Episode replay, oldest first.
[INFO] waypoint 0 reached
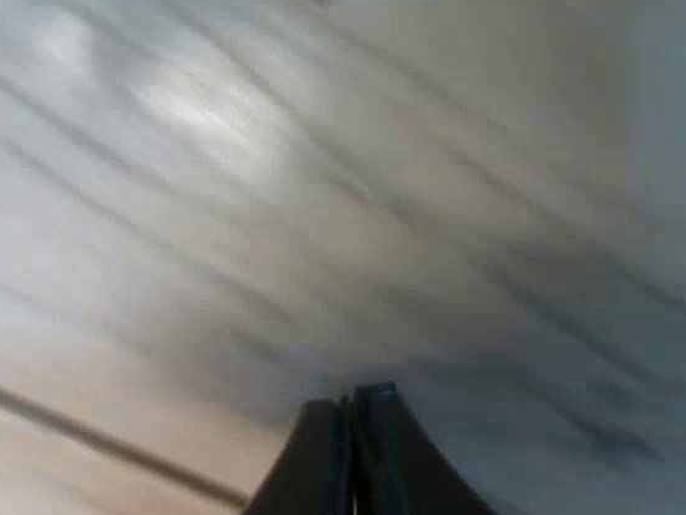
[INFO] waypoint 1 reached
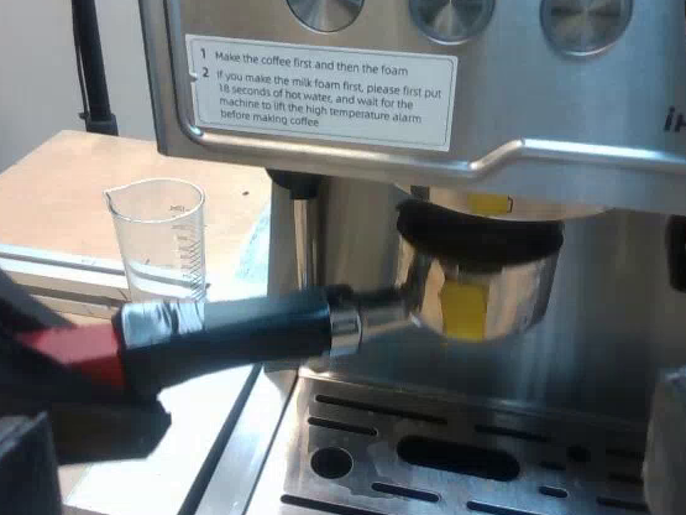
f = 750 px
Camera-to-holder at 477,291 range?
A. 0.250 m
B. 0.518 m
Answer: A.
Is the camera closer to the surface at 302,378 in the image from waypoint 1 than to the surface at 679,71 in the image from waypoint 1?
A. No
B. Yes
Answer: A.
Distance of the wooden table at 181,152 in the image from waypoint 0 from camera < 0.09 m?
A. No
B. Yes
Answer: A.
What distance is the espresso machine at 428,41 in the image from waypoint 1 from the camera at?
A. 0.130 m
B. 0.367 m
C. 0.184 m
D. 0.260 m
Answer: C.
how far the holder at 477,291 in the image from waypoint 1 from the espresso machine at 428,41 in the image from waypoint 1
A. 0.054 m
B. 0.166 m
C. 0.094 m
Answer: C.
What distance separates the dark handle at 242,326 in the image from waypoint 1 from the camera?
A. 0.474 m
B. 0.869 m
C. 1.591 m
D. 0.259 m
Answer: D.
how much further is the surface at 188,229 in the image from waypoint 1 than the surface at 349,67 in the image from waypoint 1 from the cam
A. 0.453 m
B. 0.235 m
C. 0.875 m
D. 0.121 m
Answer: B.
